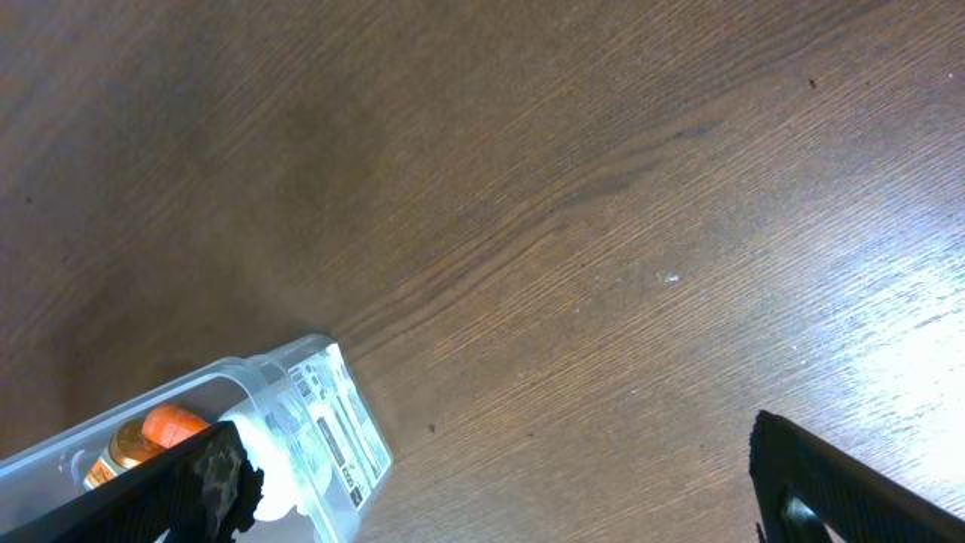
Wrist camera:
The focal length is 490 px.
the container at pixel 293,382 horizontal side vs hand ... left
axial distance tip to the container at pixel 293,382 ... 0.151 meters
